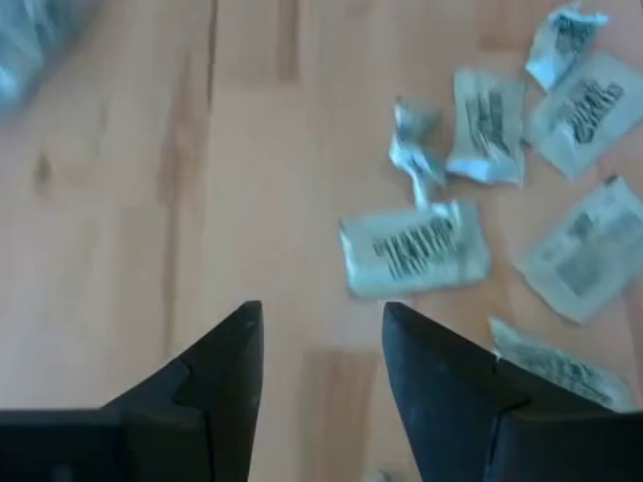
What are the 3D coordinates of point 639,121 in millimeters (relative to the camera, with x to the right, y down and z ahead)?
(140, -53, 203)

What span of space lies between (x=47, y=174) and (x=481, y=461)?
0.717 ft

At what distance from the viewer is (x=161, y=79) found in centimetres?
21.5

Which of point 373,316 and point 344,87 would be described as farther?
point 344,87

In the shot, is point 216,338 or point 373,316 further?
point 373,316

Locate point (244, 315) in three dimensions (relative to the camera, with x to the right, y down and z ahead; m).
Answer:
(-0.017, 0.017, 0.096)

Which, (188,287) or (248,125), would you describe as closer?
(188,287)

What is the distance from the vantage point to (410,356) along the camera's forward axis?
8.9 centimetres

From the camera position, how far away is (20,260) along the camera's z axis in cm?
18.9

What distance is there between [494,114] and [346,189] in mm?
75

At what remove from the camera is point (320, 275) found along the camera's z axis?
18.6 cm

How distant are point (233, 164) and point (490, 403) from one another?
164 millimetres

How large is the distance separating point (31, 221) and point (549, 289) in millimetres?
232

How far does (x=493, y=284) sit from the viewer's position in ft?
0.602

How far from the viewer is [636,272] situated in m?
0.184

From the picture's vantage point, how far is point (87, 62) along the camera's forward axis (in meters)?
0.219

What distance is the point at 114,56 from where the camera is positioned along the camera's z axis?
220 millimetres

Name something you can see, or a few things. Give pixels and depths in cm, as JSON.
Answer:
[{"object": "loose packets", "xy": [411, 251], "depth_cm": 18.5}]
